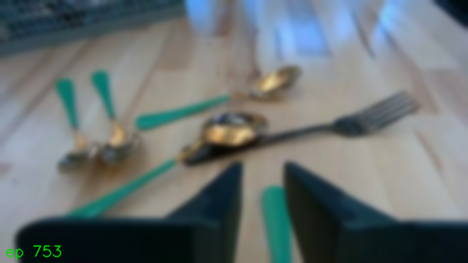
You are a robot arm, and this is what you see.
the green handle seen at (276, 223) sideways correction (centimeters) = 1.7 right
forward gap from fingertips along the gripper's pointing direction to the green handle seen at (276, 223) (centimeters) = 3.2
